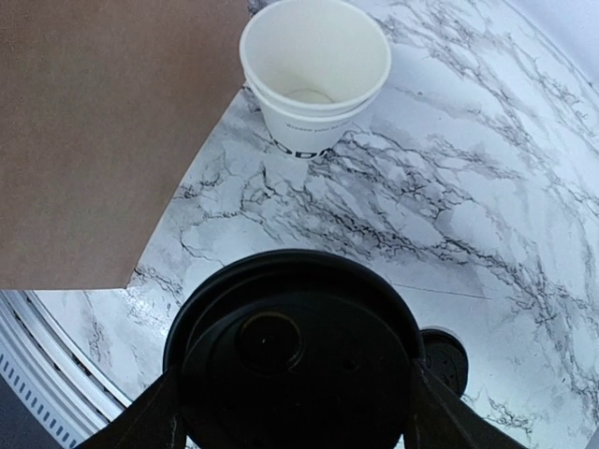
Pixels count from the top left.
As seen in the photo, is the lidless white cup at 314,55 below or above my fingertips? above
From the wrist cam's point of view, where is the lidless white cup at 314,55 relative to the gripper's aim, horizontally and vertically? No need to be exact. 1 inch to the right and 4 inches up
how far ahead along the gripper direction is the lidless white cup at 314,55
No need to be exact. 8 inches
